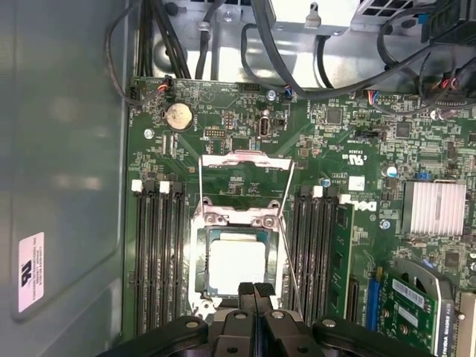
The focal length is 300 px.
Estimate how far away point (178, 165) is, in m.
0.24
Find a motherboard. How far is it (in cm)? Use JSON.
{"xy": [243, 170], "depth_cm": 23.9}
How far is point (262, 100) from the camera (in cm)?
23.7
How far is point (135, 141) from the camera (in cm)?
23.4
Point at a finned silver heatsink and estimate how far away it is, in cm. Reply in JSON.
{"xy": [433, 208], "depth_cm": 23.4}
